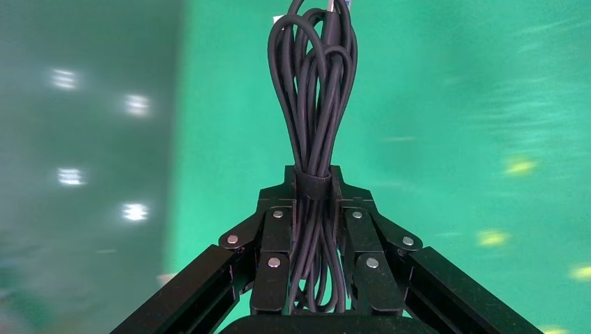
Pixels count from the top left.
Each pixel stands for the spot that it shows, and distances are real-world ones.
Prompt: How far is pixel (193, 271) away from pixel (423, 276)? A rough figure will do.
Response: 72 mm

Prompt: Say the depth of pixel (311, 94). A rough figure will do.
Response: 140 mm

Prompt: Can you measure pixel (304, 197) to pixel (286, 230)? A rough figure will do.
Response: 44 mm

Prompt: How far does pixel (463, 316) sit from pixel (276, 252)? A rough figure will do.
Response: 56 mm

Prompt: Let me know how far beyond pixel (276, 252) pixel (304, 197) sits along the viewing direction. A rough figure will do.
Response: 55 mm

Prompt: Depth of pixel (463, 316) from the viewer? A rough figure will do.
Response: 82 mm

